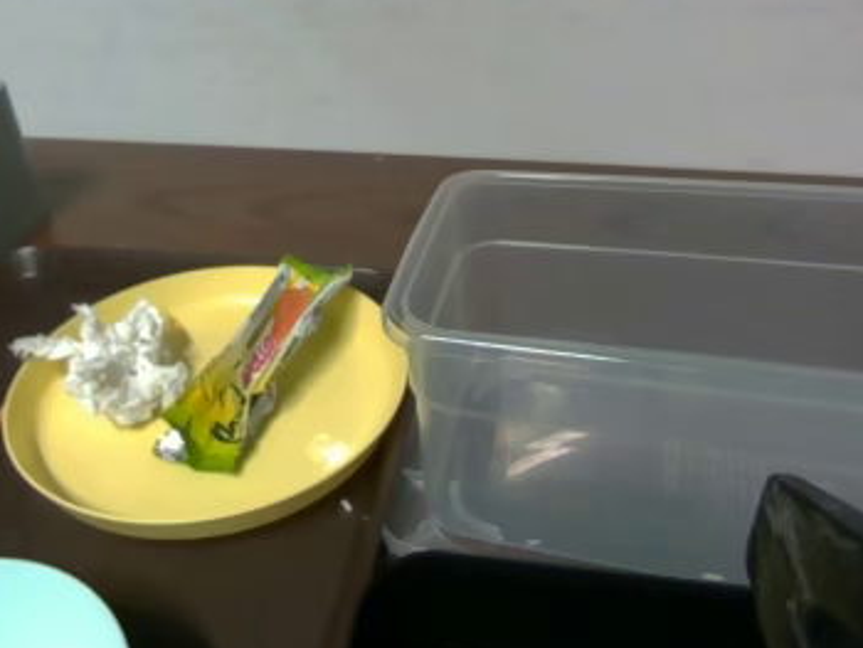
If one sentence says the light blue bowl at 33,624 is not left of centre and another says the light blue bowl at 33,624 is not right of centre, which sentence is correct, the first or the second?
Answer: the second
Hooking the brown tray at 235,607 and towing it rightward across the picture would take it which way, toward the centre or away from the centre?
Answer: toward the centre
